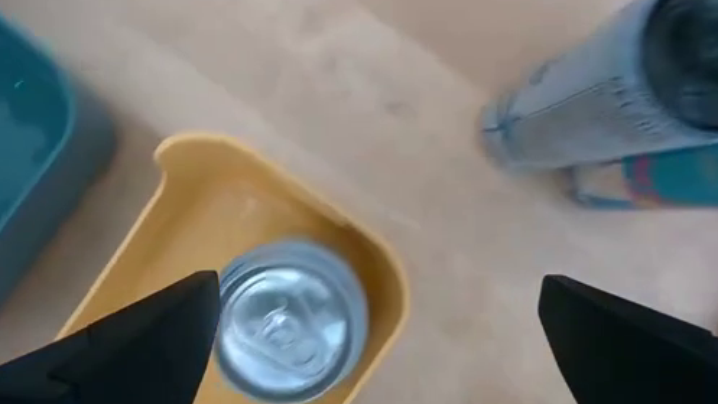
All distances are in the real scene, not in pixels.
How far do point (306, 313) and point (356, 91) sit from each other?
171mm

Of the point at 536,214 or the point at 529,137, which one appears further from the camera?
the point at 536,214

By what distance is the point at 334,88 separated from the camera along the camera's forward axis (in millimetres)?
299

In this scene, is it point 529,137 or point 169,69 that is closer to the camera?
point 529,137

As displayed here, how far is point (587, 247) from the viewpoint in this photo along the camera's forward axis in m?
0.309

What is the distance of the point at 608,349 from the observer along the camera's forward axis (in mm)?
85

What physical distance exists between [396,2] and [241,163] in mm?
151

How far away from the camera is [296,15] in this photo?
298 mm

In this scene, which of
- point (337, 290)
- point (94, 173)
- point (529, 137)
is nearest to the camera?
point (337, 290)

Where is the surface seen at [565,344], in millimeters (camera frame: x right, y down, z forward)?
(42, 29, 98)

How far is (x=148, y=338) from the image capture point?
7.2 centimetres

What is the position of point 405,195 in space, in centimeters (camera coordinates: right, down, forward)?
(2.9, -0.4, 30.1)

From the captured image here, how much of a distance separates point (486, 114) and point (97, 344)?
268 mm

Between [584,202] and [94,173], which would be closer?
[94,173]

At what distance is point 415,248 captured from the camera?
0.988 feet

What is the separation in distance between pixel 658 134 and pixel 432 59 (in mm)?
162

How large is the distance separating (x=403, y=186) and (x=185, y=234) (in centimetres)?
14.0

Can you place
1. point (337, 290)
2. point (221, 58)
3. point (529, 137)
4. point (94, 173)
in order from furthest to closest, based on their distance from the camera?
point (221, 58), point (94, 173), point (529, 137), point (337, 290)

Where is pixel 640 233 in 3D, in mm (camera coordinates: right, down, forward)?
(183, 20, 312)

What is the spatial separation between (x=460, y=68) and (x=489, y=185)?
7.7 cm

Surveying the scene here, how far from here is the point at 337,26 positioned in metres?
0.299

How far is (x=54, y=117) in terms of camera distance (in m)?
0.283

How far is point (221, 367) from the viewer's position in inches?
6.66
